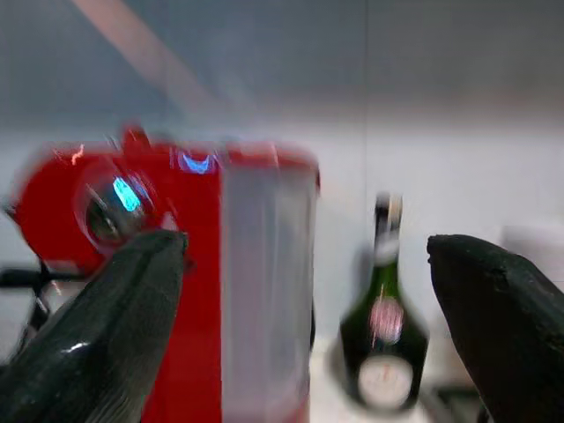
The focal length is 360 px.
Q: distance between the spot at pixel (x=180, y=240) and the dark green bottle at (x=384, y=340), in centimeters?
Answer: 36.6 centimeters
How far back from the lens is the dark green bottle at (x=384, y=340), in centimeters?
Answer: 39.8 centimeters
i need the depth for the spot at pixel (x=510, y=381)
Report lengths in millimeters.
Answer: 68 millimeters
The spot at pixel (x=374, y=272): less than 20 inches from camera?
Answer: yes
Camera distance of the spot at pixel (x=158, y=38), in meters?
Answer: 0.531 meters
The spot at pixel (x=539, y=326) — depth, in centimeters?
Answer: 6.0 centimeters
